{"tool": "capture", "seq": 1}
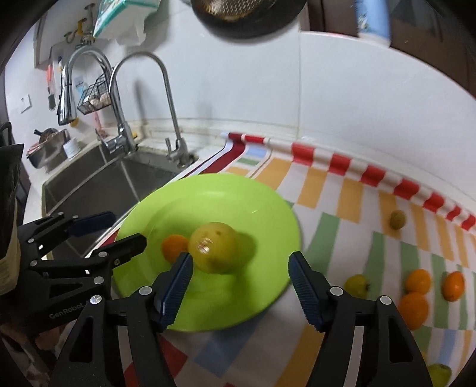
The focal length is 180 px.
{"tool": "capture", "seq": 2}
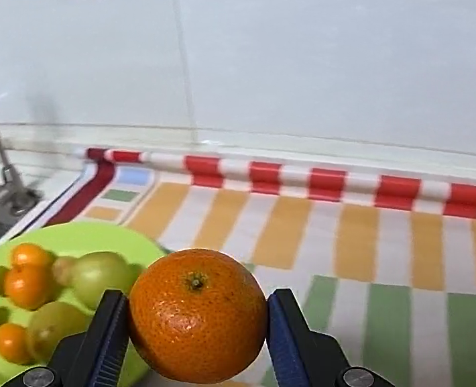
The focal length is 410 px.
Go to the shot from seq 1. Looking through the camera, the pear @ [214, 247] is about 15.0 cm away.
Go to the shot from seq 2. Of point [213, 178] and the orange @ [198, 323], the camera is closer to the orange @ [198, 323].
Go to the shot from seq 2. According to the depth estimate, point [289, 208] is 42.7 cm from the camera.
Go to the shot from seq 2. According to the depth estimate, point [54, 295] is 32.7 cm from the camera.
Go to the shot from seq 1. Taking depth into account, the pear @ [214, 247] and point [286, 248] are 7.3 cm apart.
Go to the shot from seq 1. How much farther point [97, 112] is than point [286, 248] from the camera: 52.4 cm.
